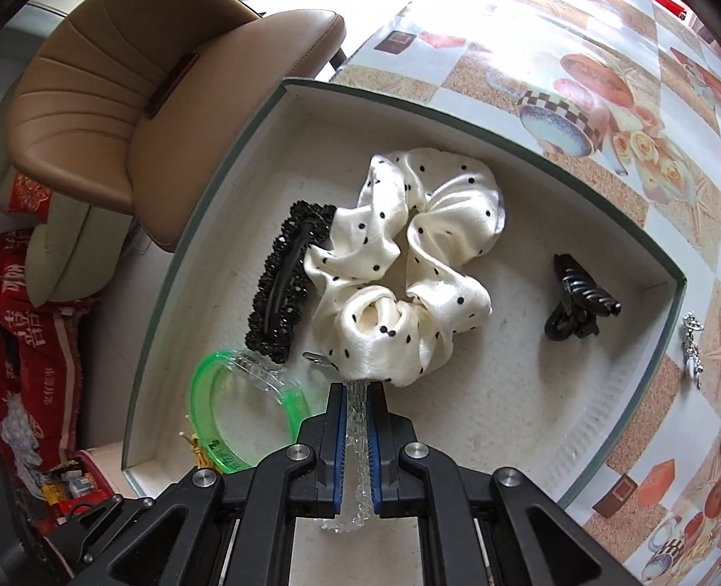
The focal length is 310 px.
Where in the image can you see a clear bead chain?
(356, 448)

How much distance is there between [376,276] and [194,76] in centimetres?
60.2

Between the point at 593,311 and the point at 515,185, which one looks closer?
the point at 593,311

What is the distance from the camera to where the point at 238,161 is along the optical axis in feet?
0.454

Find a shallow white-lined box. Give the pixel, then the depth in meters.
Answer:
(535, 424), 0.109 meters

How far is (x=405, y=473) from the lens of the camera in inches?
2.84

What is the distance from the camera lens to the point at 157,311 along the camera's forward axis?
142 millimetres

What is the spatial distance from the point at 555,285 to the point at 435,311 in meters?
0.063

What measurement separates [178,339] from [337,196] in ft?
0.410

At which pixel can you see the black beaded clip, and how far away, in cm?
(282, 281), 14.2 cm

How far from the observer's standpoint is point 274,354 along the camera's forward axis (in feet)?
0.462

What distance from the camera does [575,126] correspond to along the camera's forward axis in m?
0.115

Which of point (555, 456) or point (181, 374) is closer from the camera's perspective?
point (555, 456)

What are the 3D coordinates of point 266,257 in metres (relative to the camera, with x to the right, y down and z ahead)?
(-0.049, -0.019, 0.156)

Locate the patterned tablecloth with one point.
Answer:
(559, 53)

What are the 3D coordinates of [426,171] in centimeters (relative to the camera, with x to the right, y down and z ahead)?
(2.7, -5.0, 11.6)

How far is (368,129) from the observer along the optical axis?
0.444ft

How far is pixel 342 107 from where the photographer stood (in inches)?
5.11

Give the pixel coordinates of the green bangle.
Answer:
(208, 404)

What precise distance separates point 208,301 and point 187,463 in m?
0.122

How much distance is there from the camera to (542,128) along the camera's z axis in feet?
0.398
